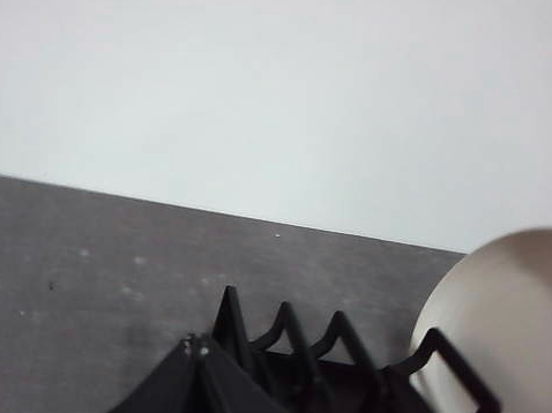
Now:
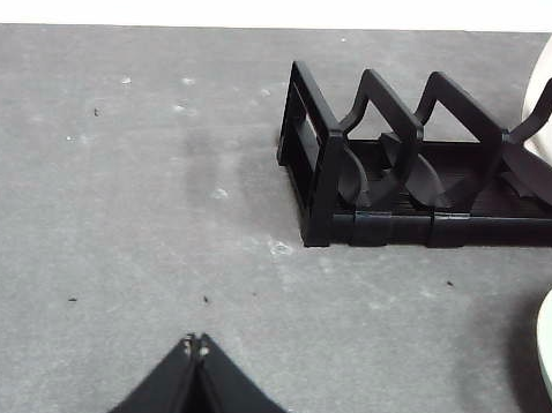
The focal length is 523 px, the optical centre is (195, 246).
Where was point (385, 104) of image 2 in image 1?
[295, 337]
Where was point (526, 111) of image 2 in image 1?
[412, 346]
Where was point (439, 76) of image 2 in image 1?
[341, 317]
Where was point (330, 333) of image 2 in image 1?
out of view
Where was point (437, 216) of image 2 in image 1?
out of view
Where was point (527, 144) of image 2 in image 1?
[412, 378]
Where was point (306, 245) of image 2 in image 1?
out of view
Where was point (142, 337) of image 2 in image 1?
out of view
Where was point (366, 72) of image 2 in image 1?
[285, 303]
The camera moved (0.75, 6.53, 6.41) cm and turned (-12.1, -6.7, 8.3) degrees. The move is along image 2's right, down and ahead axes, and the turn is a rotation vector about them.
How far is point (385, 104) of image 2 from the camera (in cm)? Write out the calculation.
Match in image 1: (295, 337)
Lens distortion: small
Without the rotation = (295, 337) rotated by (12.1, 6.7, -8.3) degrees = (363, 207)
Shift in y = 207 - 104 = 103 px
Pixels from centre = 207 - 246 = -39 px
Depth = (focal length * move down - pixels from centre * move ahead) / shift = (523 * 6.53 - (-39) * 6.41) / 103 = (3415.19 - (-249.99)) / 103 = 3665.18 / 103 = 35.6 cm
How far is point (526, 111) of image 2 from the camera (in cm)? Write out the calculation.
Match in image 1: (412, 346)
Lens distortion: small
Without the rotation = (412, 346) rotated by (12.1, 6.7, -8.3) degrees = (489, 199)
Shift in y = 199 - 111 = 88 px
Pixels from centre = 199 - 246 = -47 px
Depth = (focal length * move down - pixels from centre * move ahead) / shift = (523 * 6.53 - (-47) * 6.41) / 88 = (3415.19 - (-301.27)) / 88 = 3716.46 / 88 = 42.2 cm
